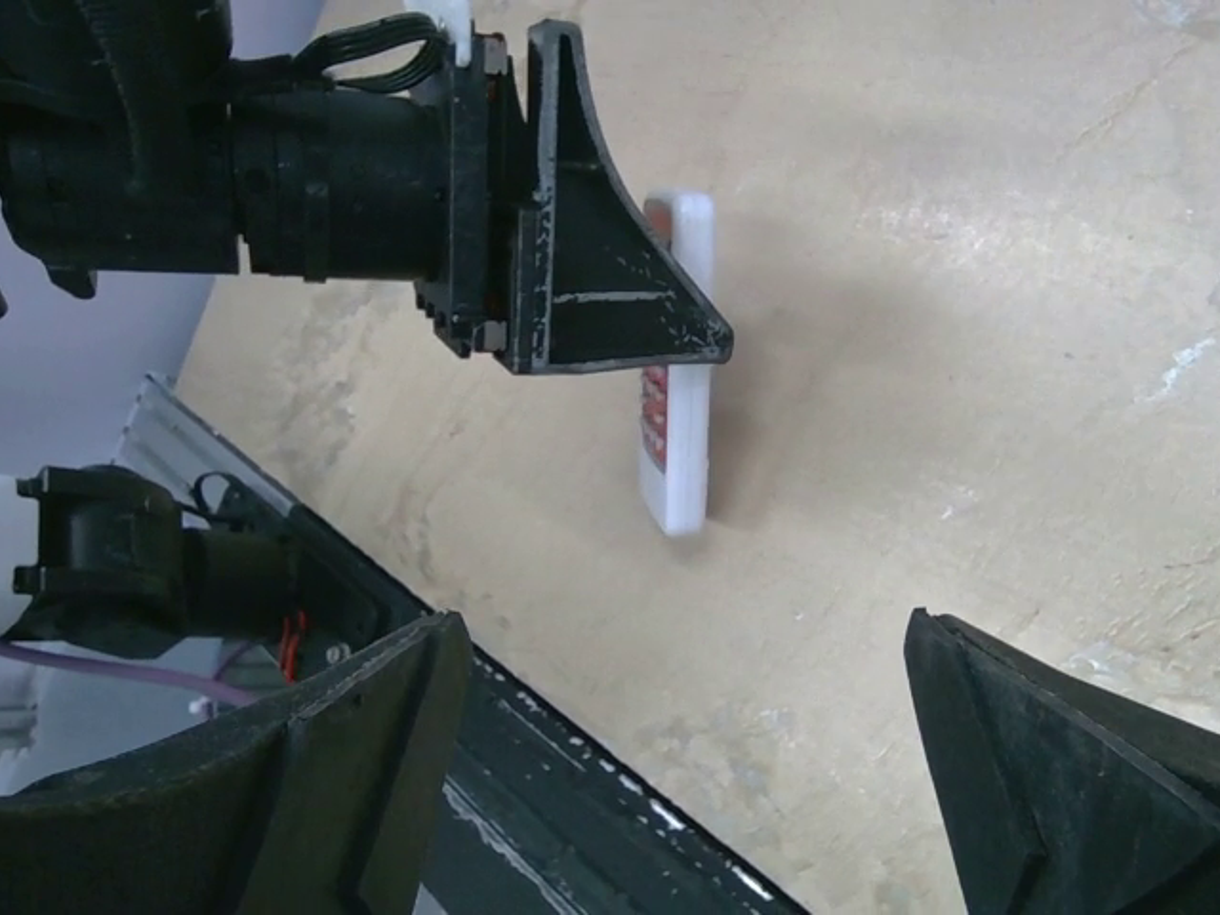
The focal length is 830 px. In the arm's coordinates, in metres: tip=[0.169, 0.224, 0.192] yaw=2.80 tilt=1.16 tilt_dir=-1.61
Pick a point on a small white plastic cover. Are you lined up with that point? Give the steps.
Small white plastic cover: at (673, 424)
Going straight down, the gripper lands at: (976, 647)
Gap right in the picture ≈ -0.096 m
Gap up in the picture ≈ 0.086 m
Picture right, in the arm's axes = (cos(yaw), sin(yaw)) = (cos(2.80), sin(2.80)) = (-0.942, 0.335)
Picture up, in the arm's axes = (-sin(yaw), cos(yaw)) = (-0.335, -0.942)
Move = gap right × picture right + gap up × picture up = -0.096 × (-0.942, 0.335) + 0.086 × (-0.335, -0.942) = (0.062, -0.113) m
Target = tip + move = (0.169, 0.224) + (0.062, -0.113) = (0.231, 0.111) m
Distance to move = √(0.062² + (-0.113)²) = 0.129 m
Lined up (within 0.02 m)? 0.129 ≥ 0.02, so no
